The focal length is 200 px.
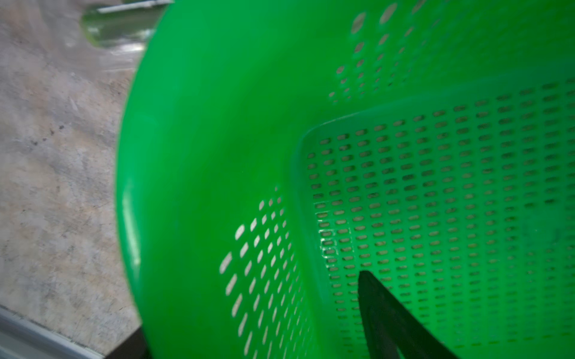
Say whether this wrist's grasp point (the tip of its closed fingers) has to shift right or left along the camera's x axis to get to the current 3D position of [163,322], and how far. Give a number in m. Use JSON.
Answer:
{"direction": "left", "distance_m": 0.027}

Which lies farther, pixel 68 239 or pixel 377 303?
pixel 68 239

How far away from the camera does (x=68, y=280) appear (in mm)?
174

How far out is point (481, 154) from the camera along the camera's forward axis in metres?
0.120

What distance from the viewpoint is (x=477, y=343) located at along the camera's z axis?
0.147 m

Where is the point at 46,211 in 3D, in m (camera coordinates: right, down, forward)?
(-0.188, 0.030, 0.162)

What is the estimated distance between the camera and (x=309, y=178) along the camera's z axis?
0.132 m

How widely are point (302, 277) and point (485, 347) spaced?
14.6 cm

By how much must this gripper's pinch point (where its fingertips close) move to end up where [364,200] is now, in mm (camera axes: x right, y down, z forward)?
(55, -33, 38)

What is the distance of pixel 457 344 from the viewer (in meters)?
0.149

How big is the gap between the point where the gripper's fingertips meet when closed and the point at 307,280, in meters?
0.052

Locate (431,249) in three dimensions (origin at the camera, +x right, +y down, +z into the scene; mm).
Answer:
(102, 49, 135)

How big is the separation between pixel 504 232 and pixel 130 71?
0.265 m

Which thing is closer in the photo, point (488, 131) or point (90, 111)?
point (488, 131)

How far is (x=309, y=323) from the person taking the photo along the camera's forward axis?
138 millimetres

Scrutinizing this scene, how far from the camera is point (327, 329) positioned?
0.503ft

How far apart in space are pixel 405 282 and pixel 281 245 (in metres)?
0.099

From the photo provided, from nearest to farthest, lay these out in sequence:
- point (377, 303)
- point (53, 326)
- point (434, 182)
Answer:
point (377, 303), point (434, 182), point (53, 326)

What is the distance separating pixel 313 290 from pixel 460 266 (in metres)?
0.101

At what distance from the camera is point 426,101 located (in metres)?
0.116

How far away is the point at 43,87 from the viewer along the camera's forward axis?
0.142 meters

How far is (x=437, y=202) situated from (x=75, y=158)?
10.10 inches

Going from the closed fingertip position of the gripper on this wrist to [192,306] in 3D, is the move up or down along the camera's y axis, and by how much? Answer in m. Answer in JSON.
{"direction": "up", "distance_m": 0.018}

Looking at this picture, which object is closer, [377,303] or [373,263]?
[377,303]

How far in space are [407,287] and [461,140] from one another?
9.9cm

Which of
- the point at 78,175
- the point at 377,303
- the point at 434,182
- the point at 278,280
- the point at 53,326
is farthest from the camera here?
the point at 53,326

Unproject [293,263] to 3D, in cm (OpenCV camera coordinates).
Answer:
(0.8, 5.2, 12.3)
